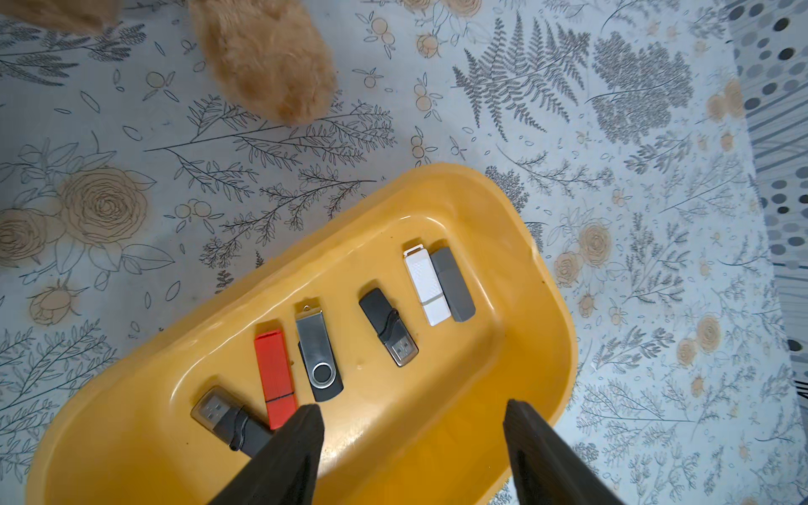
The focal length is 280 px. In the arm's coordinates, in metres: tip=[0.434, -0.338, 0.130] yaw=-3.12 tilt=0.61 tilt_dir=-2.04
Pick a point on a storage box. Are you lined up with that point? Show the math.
Storage box: pixel (546, 284)
Spot straight below the gripper: (358, 339)
Error right in the picture ≈ 0.105 m
Error up in the picture ≈ 0.037 m
Picture right, in the arm's axes = (cos(yaw), sin(yaw)) = (cos(-3.12), sin(-3.12)) = (-1.000, -0.022)
Picture up, in the arm's axes = (-sin(yaw), cos(yaw)) = (0.022, -1.000)
Move = error right × picture right + error up × picture up = 0.105 × (-1.000, -0.022) + 0.037 × (0.022, -1.000) = (-0.104, -0.039) m
Target = tip + move = (0.434, -0.338) + (-0.104, -0.039) = (0.330, -0.377) m
Length of the move = √((-0.104)² + (-0.039)²) = 0.111 m
Lined up (within 0.02 m)? 0.111 ≥ 0.02, so no
